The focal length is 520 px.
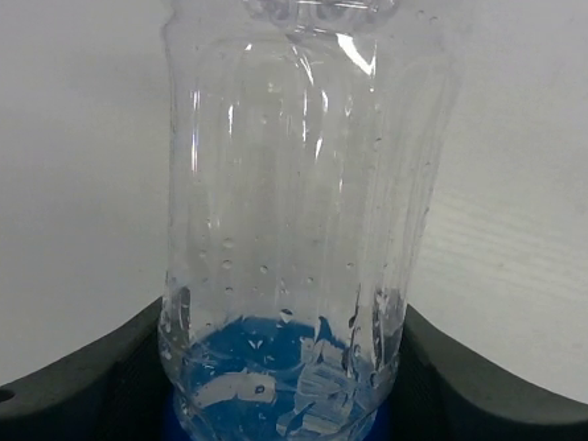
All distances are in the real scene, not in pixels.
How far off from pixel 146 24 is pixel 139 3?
0.01m

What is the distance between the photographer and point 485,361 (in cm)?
8.7

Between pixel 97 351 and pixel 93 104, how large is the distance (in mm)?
162

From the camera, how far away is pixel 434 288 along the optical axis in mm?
245

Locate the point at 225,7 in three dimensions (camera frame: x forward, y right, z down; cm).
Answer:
(25.0, -3.3, -10.2)

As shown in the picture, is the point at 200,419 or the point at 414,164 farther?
the point at 414,164

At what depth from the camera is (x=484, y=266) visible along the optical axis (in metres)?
0.25

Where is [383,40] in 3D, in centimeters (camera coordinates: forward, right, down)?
(25.4, 4.4, -8.8)

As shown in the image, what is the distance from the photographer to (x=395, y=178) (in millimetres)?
247

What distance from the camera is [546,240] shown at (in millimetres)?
247

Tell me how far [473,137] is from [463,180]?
0.02m

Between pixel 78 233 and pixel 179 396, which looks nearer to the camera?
pixel 179 396

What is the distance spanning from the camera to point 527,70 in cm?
24.7

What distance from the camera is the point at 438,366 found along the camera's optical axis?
8.6cm

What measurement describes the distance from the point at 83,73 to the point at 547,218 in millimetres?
231

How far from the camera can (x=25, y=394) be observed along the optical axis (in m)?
0.09

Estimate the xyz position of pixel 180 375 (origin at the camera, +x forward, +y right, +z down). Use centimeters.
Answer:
(11.4, -2.5, 3.5)

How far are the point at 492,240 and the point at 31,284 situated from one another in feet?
0.72

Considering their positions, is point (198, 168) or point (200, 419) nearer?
point (200, 419)

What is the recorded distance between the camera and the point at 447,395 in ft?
0.24

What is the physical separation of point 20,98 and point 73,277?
0.286ft
